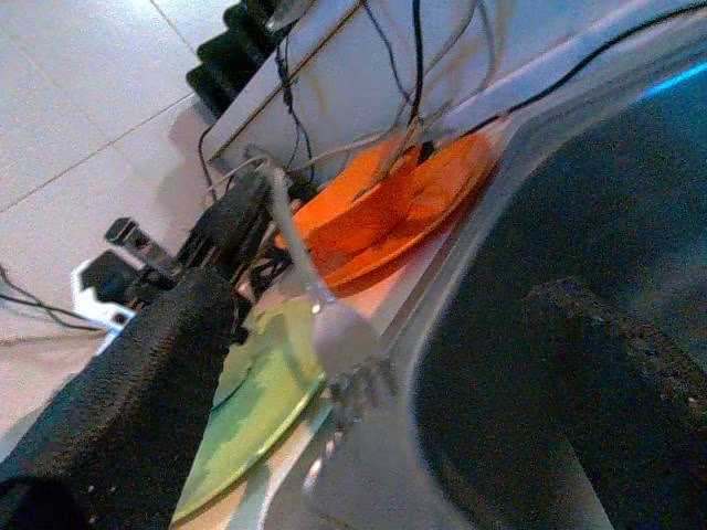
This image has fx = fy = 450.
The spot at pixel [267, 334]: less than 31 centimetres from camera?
no
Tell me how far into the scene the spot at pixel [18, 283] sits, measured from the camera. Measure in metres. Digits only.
0.700
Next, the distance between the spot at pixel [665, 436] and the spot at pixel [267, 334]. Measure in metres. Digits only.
0.391
